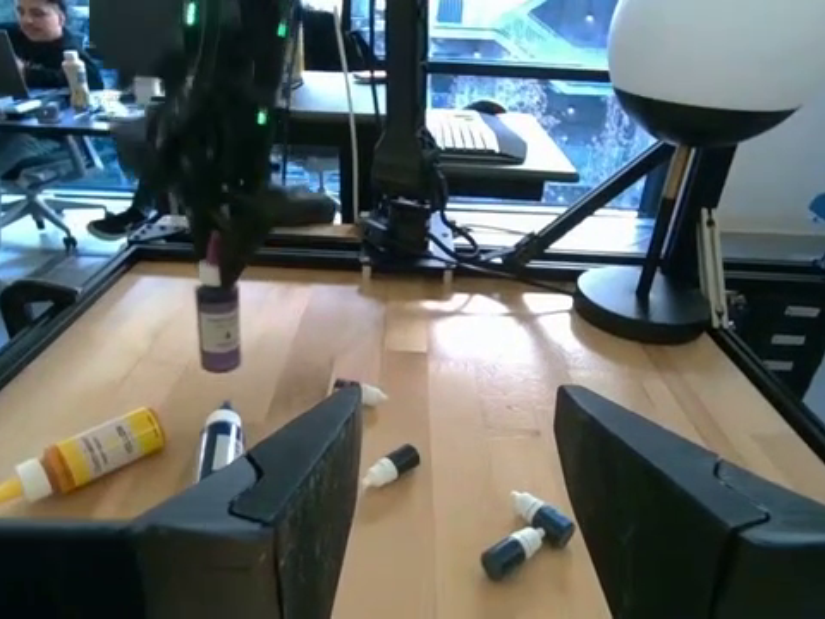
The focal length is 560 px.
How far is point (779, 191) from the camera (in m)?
3.08
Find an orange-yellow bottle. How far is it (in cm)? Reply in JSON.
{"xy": [126, 439], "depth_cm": 41.3}
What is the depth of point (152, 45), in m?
0.32
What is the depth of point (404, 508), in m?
0.40
